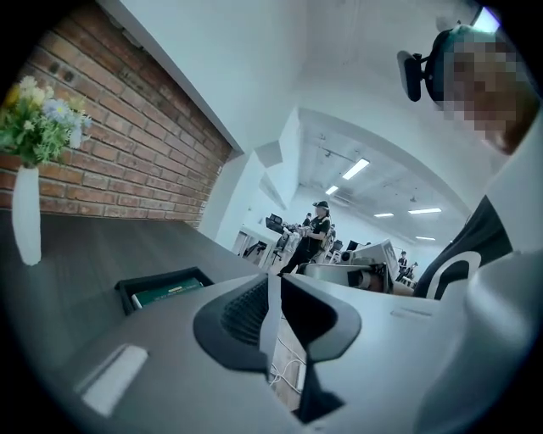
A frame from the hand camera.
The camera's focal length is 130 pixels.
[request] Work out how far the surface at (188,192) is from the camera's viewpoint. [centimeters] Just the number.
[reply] 75.7
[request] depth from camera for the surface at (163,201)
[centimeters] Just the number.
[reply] 59.4
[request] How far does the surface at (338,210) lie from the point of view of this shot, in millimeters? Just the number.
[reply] 4819
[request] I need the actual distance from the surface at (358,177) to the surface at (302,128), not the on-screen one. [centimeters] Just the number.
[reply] 236.0
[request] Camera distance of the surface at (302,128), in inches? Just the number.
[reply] 88.7
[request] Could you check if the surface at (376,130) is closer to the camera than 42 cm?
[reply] no
